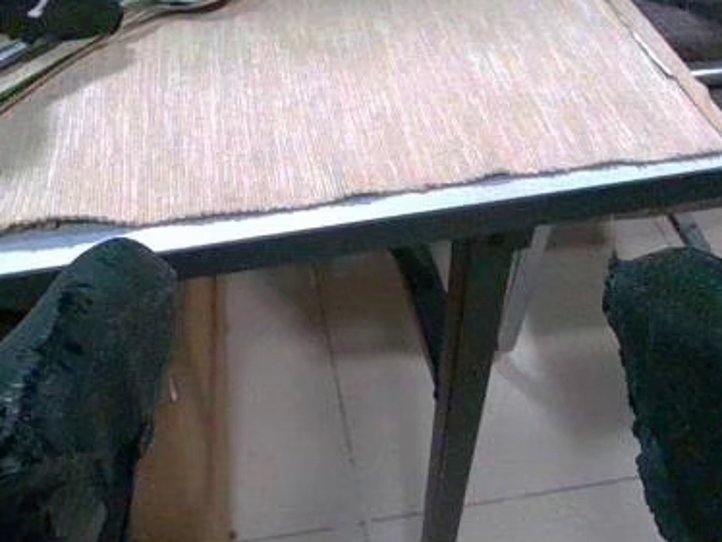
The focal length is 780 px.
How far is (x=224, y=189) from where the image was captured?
266mm

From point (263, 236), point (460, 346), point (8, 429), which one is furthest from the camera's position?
point (460, 346)

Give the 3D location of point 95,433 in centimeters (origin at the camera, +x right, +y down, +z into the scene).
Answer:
(-2.5, 1.5, 7.4)

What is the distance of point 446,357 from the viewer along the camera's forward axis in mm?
442

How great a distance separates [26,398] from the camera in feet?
0.218

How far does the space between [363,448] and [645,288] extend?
0.866m

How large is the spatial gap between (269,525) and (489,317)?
571 mm

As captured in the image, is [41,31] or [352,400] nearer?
[41,31]

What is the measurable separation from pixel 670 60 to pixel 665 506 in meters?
0.263

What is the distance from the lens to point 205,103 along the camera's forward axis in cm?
29.6

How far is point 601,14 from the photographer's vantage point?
0.333m

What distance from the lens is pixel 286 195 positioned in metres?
0.264

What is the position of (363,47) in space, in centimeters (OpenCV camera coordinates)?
(0.1, -9.3, 31.9)

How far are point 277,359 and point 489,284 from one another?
2.169ft

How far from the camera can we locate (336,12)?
0.337m

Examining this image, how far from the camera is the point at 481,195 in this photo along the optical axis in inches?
10.40

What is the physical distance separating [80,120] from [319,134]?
0.091 meters

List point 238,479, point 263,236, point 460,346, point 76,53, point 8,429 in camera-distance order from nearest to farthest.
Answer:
1. point 8,429
2. point 263,236
3. point 76,53
4. point 460,346
5. point 238,479

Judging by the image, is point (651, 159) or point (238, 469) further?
point (238, 469)

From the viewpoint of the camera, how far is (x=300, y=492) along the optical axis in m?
0.902

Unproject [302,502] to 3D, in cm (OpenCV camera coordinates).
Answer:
(-6.7, 25.9, 89.5)

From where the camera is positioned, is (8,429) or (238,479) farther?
(238,479)

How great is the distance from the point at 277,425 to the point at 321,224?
0.727 meters
